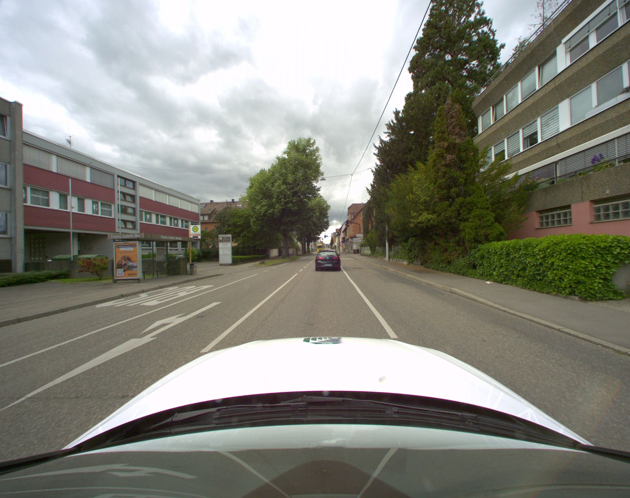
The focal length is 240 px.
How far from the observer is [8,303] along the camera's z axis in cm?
773

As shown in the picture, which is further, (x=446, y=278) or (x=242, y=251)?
(x=242, y=251)

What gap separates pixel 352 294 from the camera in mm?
7622

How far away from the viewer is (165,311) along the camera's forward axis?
6.64 m

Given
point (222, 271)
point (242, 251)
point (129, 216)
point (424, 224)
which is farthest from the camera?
point (242, 251)

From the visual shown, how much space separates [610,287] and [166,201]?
130 ft

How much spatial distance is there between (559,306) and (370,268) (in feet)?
41.4

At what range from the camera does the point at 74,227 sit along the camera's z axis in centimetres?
2053

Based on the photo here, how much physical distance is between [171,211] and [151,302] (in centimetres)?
3007

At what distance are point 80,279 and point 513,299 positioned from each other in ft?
77.7

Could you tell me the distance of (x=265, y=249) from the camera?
1595 inches

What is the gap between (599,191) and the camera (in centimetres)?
779

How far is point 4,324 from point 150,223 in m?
27.7

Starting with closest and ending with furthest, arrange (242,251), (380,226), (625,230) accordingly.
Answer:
(625,230), (380,226), (242,251)

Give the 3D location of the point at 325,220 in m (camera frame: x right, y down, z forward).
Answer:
(1.87, -8.81, 77.59)

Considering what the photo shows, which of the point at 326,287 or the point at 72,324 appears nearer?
the point at 72,324

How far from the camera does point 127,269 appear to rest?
1191 cm

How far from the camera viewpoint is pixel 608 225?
24.9 feet

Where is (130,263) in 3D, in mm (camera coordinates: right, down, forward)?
(-9563, 799, 11910)

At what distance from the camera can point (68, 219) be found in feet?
65.7

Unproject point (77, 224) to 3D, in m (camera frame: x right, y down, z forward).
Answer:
(-21.27, -2.05, 20.74)

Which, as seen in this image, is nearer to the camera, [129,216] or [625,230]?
[625,230]

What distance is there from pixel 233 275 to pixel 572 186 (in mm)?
17640
